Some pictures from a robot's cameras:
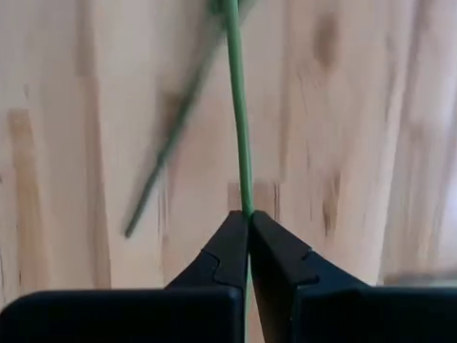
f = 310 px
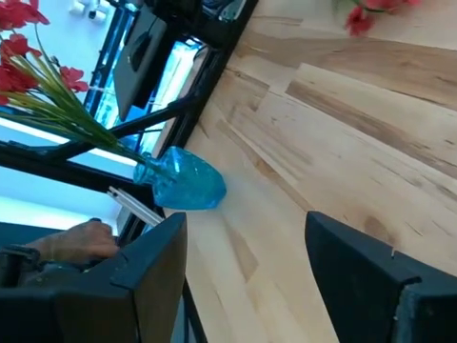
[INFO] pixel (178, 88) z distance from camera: 83.2 cm.
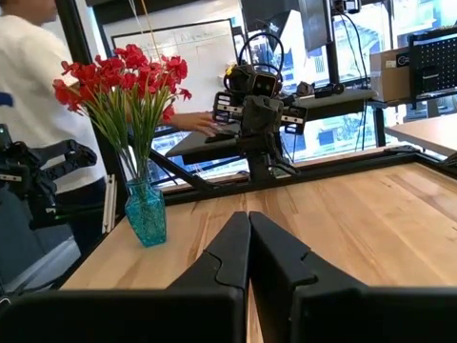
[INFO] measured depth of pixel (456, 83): 211.8 cm.
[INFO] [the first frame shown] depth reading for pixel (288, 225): 24.2 cm.
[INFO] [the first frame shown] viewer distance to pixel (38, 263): 21.9 cm.
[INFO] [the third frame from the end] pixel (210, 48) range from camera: 20.6 cm.
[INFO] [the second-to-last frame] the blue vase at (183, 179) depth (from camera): 41.9 cm.
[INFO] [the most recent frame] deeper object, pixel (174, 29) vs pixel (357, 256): Pixel (174, 29).
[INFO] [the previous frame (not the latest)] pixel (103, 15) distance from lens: 266.4 cm.
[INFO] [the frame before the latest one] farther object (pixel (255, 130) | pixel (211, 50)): Pixel (211, 50).
